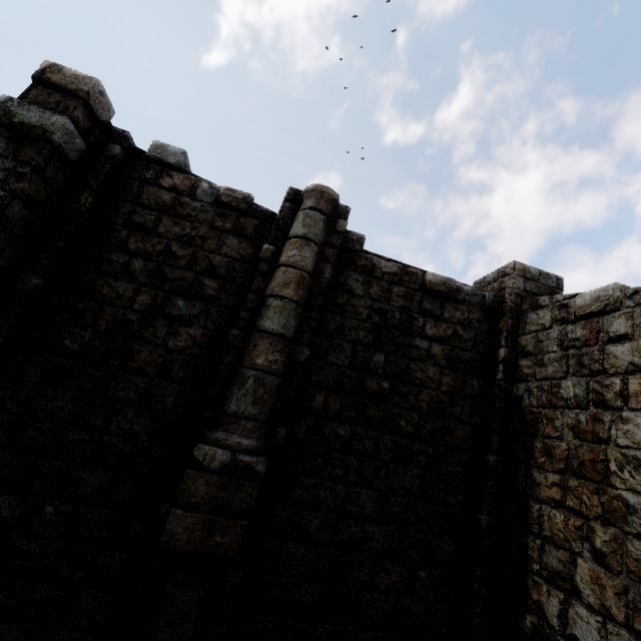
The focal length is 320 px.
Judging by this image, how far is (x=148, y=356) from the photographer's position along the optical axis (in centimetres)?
521

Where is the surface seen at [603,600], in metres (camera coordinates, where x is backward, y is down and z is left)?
(-3.73, 3.25, -3.29)

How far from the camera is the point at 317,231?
5840 mm

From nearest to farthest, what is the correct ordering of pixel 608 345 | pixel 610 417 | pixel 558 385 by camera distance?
pixel 610 417
pixel 608 345
pixel 558 385

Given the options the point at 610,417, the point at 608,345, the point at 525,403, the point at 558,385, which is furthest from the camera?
the point at 525,403

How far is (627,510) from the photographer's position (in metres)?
3.78

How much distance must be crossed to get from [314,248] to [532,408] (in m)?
4.69

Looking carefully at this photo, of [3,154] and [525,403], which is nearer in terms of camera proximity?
[3,154]

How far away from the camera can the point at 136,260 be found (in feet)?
18.2

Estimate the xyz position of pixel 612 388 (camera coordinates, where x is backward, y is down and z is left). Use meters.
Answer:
(-4.38, 0.92, -3.99)

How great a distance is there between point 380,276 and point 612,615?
5491 millimetres

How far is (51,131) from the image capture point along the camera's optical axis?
456 cm

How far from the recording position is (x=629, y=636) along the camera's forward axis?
3416 mm

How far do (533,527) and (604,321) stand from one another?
10.7 feet

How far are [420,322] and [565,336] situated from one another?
2.36m

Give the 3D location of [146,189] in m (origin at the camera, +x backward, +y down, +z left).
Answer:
(-5.90, -2.41, 3.20)

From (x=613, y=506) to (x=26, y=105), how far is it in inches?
372

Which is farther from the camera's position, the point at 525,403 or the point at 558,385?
the point at 525,403

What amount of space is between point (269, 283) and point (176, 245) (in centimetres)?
185

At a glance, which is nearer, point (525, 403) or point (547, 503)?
point (547, 503)

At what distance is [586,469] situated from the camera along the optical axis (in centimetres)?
436

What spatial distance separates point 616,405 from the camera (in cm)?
426

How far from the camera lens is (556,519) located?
4.53 metres
